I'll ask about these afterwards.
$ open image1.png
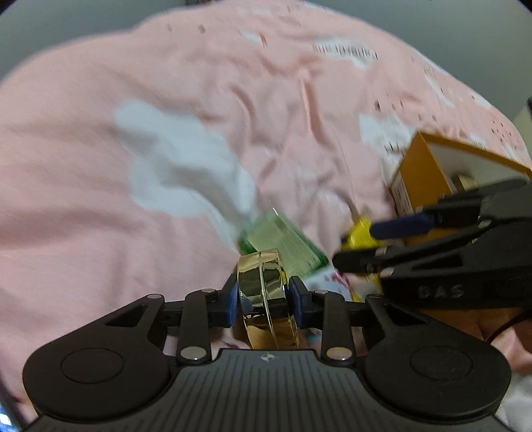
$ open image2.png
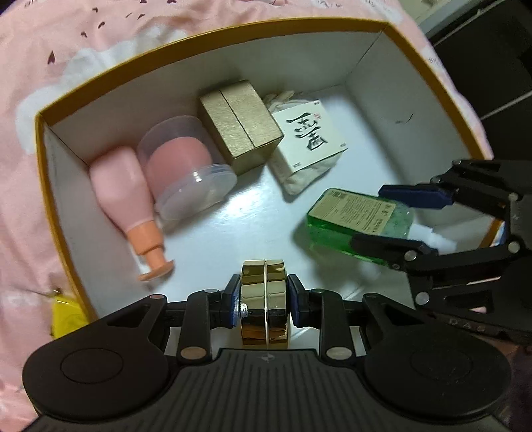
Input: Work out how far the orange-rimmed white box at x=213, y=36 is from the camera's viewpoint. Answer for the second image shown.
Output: 11.5 cm
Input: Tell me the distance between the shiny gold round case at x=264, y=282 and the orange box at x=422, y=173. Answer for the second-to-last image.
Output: 22.6 cm
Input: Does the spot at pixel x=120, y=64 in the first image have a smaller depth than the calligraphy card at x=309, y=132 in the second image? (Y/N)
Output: Y
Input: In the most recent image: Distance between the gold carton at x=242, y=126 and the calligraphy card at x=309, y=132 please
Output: 7.1 cm
